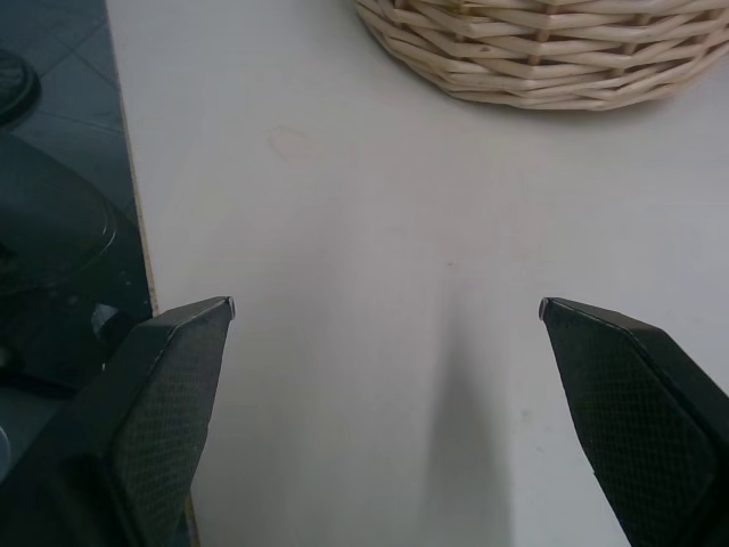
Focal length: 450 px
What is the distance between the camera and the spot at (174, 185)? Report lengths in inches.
6.7 inches or so.
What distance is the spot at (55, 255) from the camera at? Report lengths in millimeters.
Roughly 362 millimeters.
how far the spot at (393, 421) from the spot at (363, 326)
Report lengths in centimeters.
Close to 3.0 centimeters.
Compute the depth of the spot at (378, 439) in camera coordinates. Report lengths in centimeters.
I'd estimate 12.1 centimeters.
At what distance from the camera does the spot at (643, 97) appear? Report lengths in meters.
0.183 meters from the camera.
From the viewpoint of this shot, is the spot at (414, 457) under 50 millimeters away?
nope
